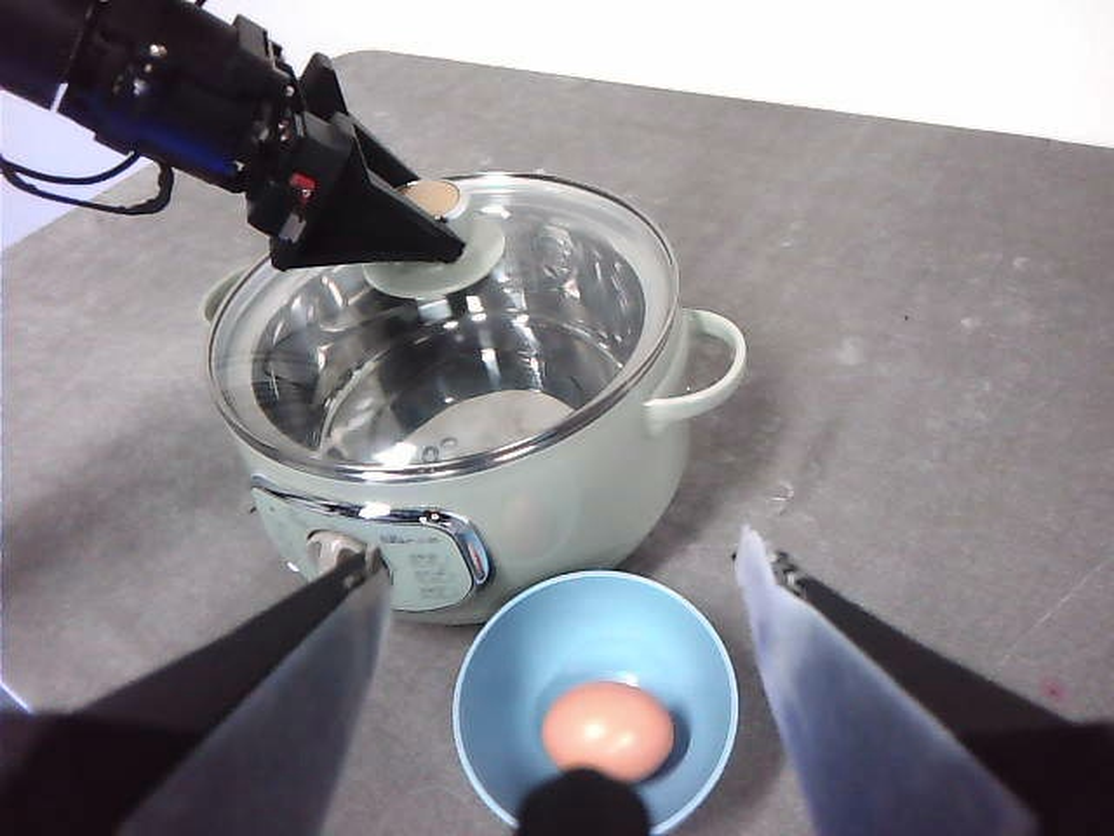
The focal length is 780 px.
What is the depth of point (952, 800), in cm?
7.7
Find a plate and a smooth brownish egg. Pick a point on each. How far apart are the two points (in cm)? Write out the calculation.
Plate: at (498, 699), depth ≈ 35.9 cm
Smooth brownish egg: at (608, 728), depth ≈ 34.2 cm
Gap across the image ≈ 5.0 cm
Depth gap = 35.9 - 34.2 = 1.7 cm
Distance = sqrt(gap across the image^2 + depth gap^2) = sqrt(5.0^2 + 1.7^2) = 5.3 cm
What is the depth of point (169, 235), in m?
0.747
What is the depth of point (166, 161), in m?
0.312
